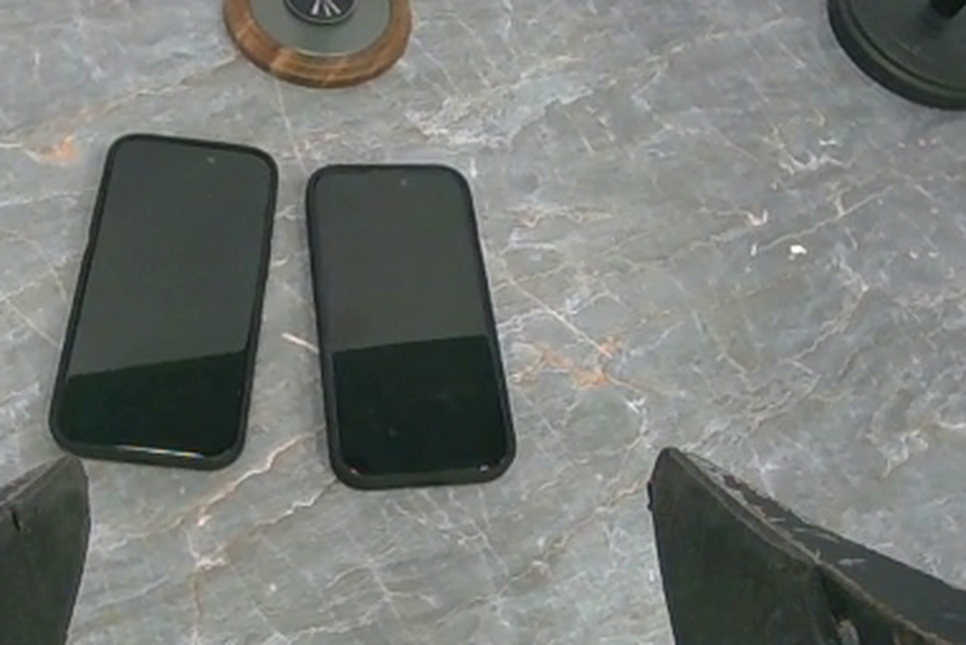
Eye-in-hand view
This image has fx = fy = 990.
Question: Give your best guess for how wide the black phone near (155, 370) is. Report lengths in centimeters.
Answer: Best guess: 7.4 centimeters.

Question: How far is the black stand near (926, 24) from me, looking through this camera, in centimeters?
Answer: The camera is 54.5 centimeters from the black stand near (926, 24).

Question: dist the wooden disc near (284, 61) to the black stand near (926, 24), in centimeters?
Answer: About 35.9 centimeters, straight-line.

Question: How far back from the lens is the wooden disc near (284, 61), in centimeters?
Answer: Roughly 47.4 centimeters from the viewpoint.

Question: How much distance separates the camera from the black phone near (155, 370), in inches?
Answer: Maybe 15.4 inches.

